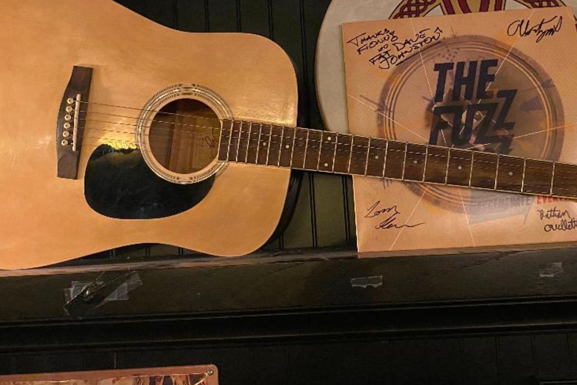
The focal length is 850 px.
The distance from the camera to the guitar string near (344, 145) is 109.6 centimeters.
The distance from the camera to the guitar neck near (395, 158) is 109.2 centimeters.
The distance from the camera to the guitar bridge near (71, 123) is 111.2 centimeters.
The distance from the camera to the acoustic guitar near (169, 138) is 112.5 centimeters.
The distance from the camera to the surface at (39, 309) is 103.7 centimeters.
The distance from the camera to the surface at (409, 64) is 114.0 centimeters.
